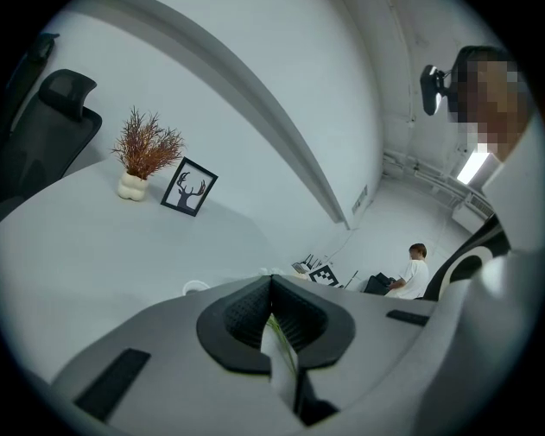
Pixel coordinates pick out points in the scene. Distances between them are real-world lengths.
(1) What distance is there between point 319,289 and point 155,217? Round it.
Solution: Roughly 0.47m.
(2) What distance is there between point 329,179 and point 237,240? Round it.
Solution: Roughly 1.09m.
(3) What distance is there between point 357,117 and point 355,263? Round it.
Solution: Roughly 2.54m.
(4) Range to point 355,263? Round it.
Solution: Roughly 2.36m.
